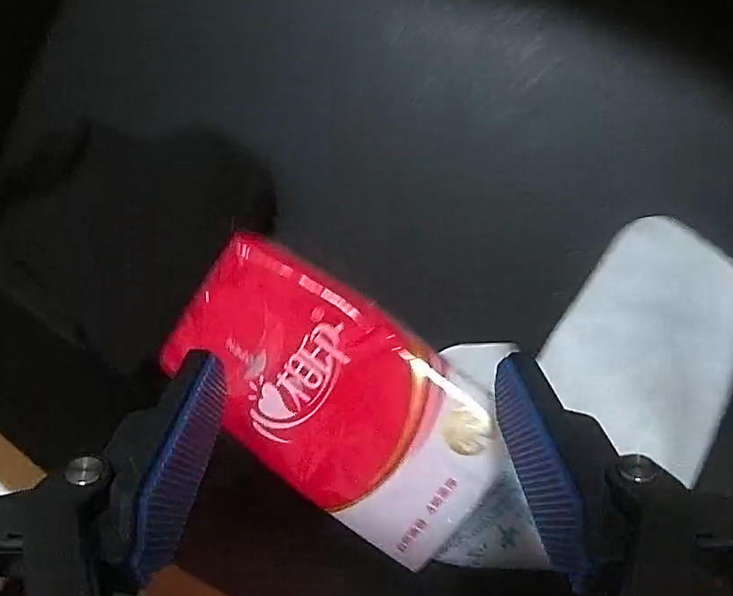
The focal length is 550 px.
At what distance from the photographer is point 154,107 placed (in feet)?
0.57

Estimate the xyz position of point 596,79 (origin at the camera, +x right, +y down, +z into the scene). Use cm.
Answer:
(7.2, -6.5, 15.0)

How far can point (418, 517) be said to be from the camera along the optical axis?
0.13 meters

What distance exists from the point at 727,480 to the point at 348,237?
5.32 inches

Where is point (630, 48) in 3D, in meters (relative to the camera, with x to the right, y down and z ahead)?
(0.085, -0.077, 0.148)

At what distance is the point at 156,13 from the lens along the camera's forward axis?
179 millimetres

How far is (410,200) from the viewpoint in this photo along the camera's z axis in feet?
0.52

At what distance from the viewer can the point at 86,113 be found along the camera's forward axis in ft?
0.59

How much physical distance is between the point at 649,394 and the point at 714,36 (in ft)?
0.39

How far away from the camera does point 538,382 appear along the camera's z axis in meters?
0.11

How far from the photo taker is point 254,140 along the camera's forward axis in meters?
0.17

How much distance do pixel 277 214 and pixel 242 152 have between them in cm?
2.4

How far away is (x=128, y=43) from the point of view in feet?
0.59

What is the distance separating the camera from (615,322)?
14.4cm

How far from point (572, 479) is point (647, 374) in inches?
2.90

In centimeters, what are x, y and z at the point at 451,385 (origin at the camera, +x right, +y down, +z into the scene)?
(2.1, 2.2, 13.4)

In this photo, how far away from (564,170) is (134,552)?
14.3cm

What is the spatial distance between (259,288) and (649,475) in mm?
107
